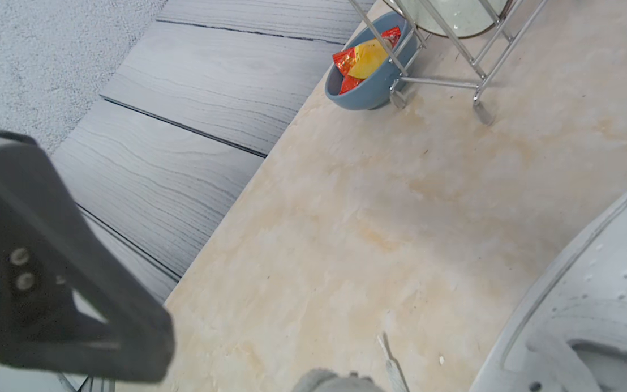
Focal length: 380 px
Next: point (610, 362) or point (568, 281), which is closer to the camera?
It's point (610, 362).
I'd like to know how much farther point (467, 319) is than point (602, 382) from where the camera is.
10.9 centimetres behind.
What distance separates point (390, 332) from the camera?
Depth: 24.4 centimetres.
Estimate depth: point (458, 381).
19.5 centimetres or so.
What distance is point (440, 304) from the camera at?
Estimated at 22.5 centimetres.
